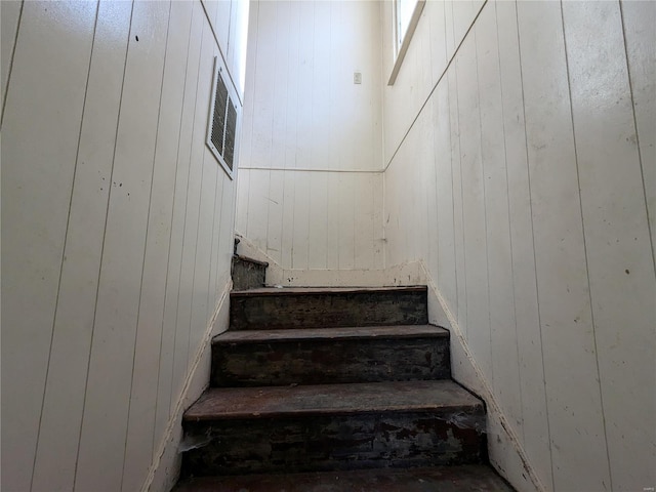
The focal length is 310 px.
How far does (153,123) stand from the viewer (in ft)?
2.53

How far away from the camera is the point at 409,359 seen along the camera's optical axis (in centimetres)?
121

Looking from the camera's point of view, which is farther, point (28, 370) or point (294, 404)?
point (294, 404)

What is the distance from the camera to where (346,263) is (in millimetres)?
2521

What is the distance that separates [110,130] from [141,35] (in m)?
0.29

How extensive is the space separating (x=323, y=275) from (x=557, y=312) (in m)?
1.86

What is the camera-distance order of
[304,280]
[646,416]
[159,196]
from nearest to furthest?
1. [646,416]
2. [159,196]
3. [304,280]

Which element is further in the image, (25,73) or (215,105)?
(215,105)

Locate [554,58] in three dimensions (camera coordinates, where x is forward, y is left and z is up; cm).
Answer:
(76, -56, 46)

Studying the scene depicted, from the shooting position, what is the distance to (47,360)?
0.47 m

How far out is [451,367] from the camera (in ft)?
4.00

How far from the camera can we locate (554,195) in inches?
29.3

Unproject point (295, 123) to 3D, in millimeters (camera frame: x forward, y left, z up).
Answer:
(2650, 278, 1053)

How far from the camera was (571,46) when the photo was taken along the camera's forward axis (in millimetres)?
703

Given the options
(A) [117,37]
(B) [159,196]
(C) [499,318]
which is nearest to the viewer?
(A) [117,37]

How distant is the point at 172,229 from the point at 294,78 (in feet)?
7.54

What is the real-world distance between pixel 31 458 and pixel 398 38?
111 inches

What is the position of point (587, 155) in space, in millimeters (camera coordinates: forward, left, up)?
(648, -546, 191)

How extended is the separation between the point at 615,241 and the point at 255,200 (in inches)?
89.7

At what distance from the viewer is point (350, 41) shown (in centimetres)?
277

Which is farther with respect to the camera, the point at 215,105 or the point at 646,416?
the point at 215,105

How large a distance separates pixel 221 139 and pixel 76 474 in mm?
1172

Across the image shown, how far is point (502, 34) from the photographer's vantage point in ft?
3.18
